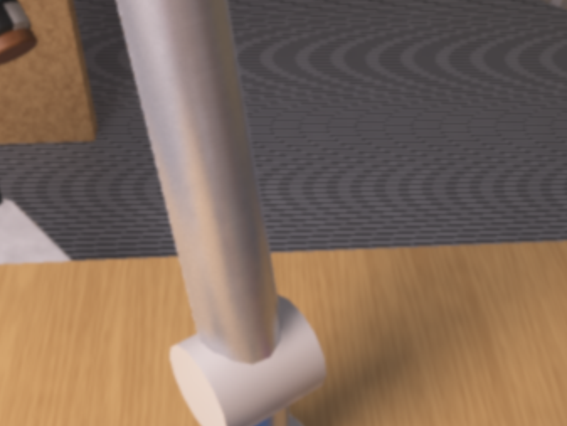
Prompt: Estimate the camera's range to the spot at pixel (140, 270). In cm, please. Digits only.
Response: 94.6

Prompt: Estimate the camera's range to the spot at pixel (439, 150). In cm, please. Digits only.
Response: 260.5

Prompt: Estimate the camera's range to the spot at pixel (59, 14). In cm, please. Digits only.
Response: 236.2

Prompt: Estimate the camera's range to the spot at pixel (276, 324). In cm, please. Digits only.
Response: 60.6

Prompt: Estimate the camera's range to the spot at pixel (451, 202). In cm, please. Digits only.
Response: 240.9

Prompt: Estimate the camera's range to the spot at pixel (47, 307). In cm, please. Digits only.
Response: 90.4

